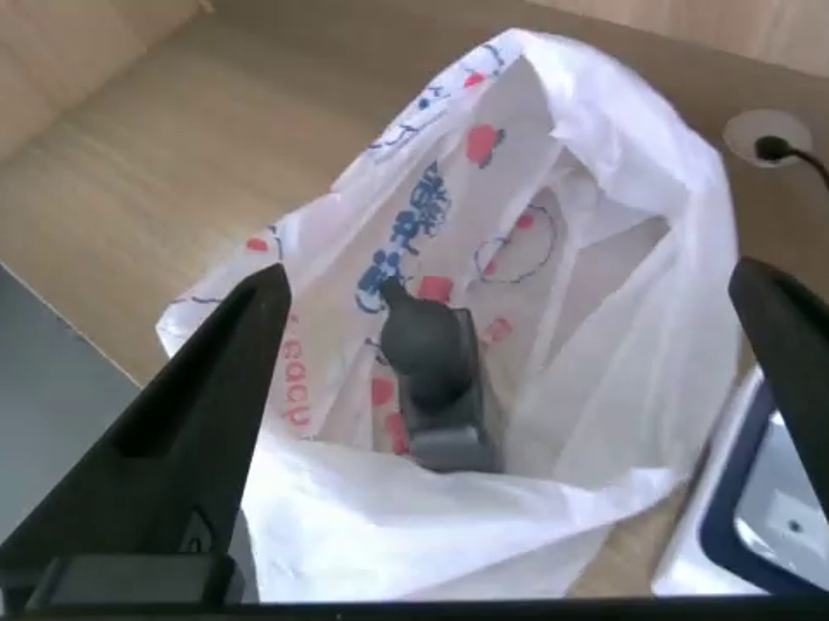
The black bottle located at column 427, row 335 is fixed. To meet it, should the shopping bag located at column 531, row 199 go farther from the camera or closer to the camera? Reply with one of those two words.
closer
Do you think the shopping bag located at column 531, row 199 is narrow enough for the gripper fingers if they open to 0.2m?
No.
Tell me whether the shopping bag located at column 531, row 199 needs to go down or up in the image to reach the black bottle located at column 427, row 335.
down
